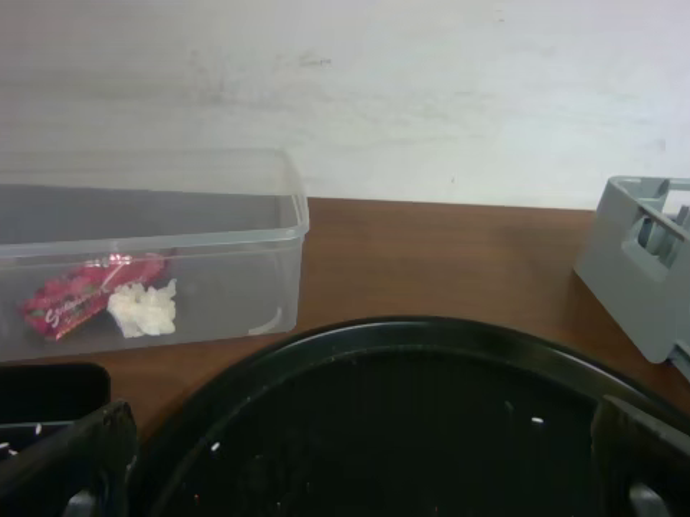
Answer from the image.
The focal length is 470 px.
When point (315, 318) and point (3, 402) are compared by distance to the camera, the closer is point (3, 402).
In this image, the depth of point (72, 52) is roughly 21 inches.
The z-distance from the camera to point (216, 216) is 19 inches.
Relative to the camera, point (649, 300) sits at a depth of 14 inches.
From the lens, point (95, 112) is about 22 inches away.
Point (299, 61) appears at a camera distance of 21 inches.
